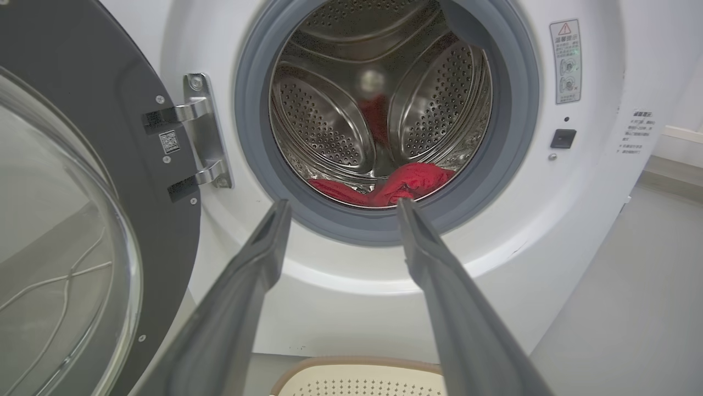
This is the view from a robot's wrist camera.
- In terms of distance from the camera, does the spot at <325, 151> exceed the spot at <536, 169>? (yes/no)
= Yes.
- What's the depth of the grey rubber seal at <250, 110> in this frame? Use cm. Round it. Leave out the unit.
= 31
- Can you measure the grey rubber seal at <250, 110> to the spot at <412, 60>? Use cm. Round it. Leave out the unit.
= 45
